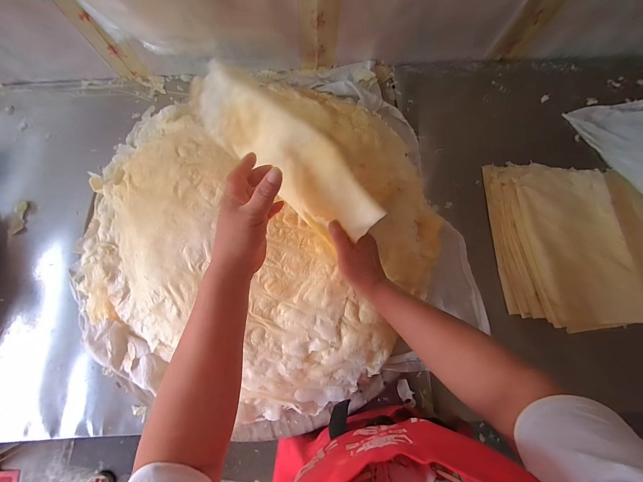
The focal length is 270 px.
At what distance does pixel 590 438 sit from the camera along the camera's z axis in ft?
0.747

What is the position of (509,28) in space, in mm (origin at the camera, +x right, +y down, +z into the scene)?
(414, -468, 603)

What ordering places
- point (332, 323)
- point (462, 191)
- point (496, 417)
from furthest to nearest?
point (462, 191)
point (332, 323)
point (496, 417)

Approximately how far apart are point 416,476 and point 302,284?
32.1 cm

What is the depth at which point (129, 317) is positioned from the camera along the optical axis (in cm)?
52.5

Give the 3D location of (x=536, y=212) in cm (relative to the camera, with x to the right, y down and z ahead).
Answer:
(43.6, -5.9, 55.6)

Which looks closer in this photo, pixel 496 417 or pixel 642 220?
pixel 496 417

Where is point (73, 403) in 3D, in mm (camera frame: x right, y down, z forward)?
(-490, 321, 541)

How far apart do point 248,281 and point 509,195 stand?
0.567 meters

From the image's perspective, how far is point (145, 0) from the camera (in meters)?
0.432

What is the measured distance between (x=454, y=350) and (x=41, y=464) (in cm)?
189.0

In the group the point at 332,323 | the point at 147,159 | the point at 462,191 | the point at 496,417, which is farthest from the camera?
the point at 462,191

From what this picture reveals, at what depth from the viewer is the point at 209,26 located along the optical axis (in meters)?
0.522

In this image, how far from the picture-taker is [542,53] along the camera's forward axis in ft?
2.170

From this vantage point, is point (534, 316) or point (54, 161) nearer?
point (534, 316)

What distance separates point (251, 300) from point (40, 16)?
2.260 feet

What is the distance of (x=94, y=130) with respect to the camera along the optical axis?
655 mm

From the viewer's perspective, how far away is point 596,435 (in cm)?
23.0

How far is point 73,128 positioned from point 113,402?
62.7cm

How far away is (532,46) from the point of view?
2.125 ft

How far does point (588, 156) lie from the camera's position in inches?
24.70

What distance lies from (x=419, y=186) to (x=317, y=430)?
0.517 m

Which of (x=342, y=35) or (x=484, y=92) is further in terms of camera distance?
(x=484, y=92)
